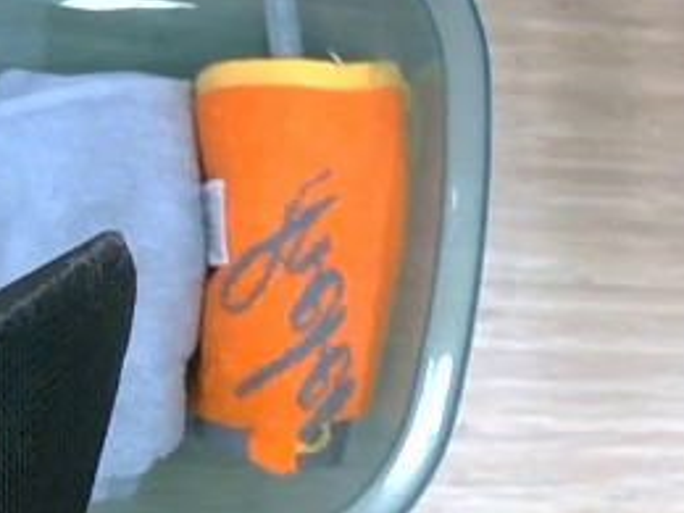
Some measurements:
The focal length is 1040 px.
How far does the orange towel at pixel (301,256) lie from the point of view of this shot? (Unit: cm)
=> 36.5cm.
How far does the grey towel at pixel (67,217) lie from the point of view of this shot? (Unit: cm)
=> 34.9cm.
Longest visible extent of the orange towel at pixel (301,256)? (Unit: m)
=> 0.146m.
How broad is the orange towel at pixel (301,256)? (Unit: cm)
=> 6.8cm.
